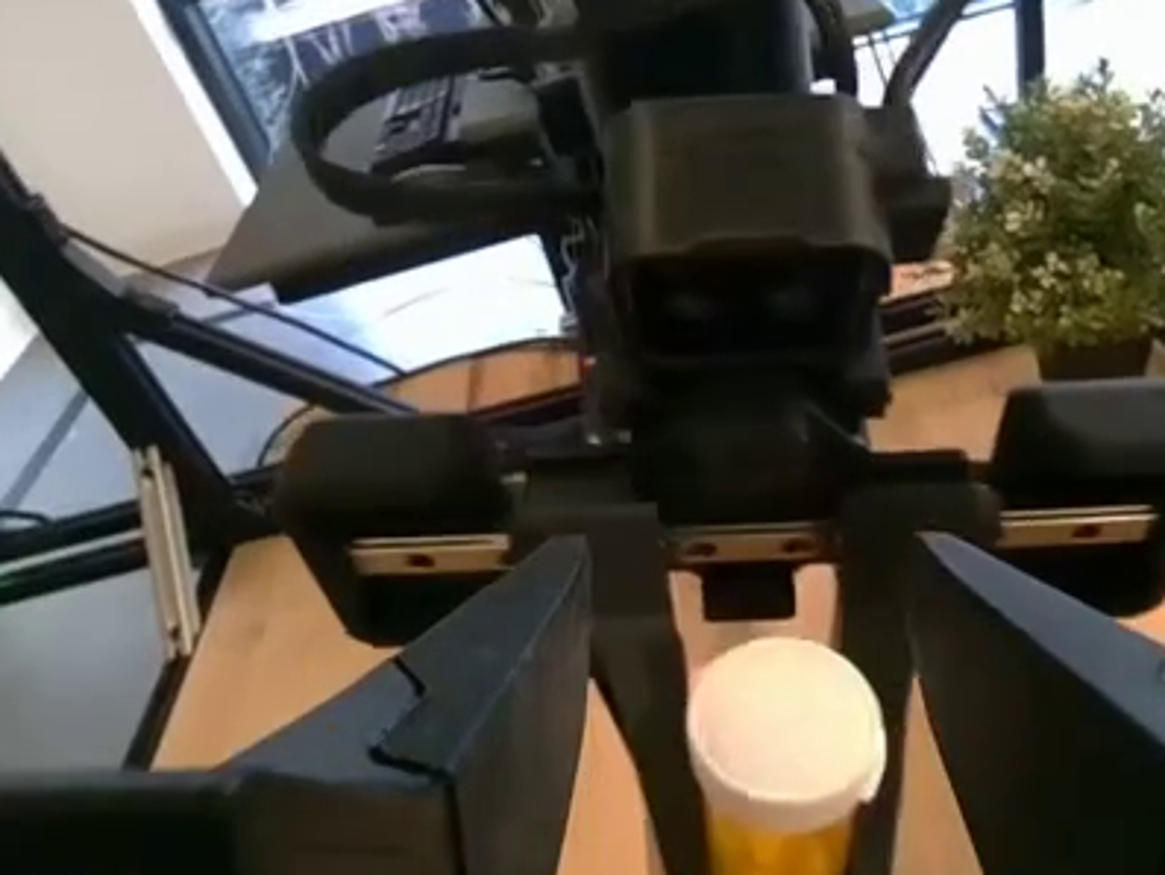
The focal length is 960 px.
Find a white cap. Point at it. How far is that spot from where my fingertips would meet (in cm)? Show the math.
Where the fingertips would meet: pixel (766, 572), depth ~ 10.9 cm
White cap: pixel (787, 744), depth ~ 12.6 cm
Forward = object depth - fingertip depth = 12.6 - 10.9 = 1.7 cm
Right of the fingertips ~ 0.5 cm
Down from the fingertips ~ 2.6 cm
Distance = sqrt(forward**2 + right**2 + down**2) = sqrt(1.7**2 + 0.5**2 + 2.6**2) = 3.1 cm
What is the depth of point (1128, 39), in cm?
313.0
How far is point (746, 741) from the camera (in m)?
0.127
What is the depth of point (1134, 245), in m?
0.511
